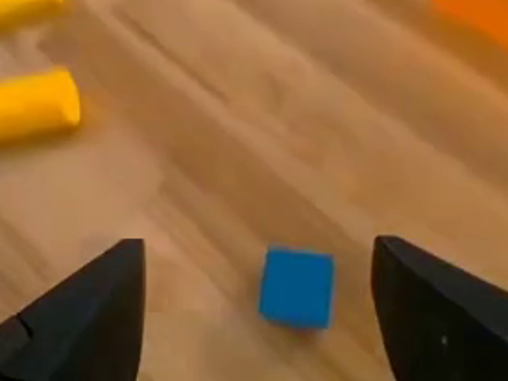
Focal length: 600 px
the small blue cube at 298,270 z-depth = 26cm
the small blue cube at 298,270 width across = 3cm
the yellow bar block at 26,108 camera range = 31cm
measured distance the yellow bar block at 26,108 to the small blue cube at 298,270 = 16cm
